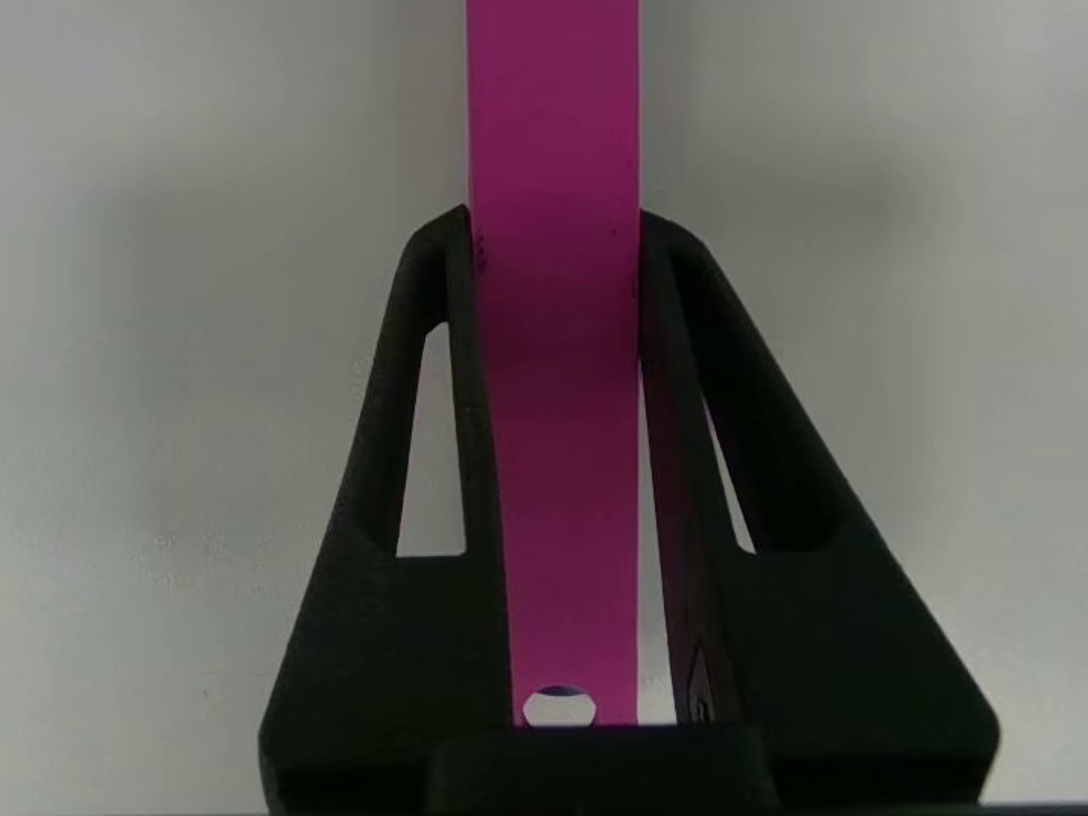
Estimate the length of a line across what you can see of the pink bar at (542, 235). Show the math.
Physical size ≈ 1.9 cm
Edge pixels: (473, 236), (640, 234)
Apparent size = sqrt((640 - 473)^2 + (236 - 234)^2) = 167 px
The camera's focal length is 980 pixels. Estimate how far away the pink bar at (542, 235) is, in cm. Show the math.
Depth = focal length * physical size / apparent size = 980 * 1.9 / 167 = 11.1 cm
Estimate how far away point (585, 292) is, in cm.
11.1
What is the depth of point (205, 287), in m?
0.13
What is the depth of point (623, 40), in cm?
10.4
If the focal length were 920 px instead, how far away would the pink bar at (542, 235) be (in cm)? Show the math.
Depth = focal length * physical size / apparent size = 920 * 1.9 / 167 = 10.5 cm
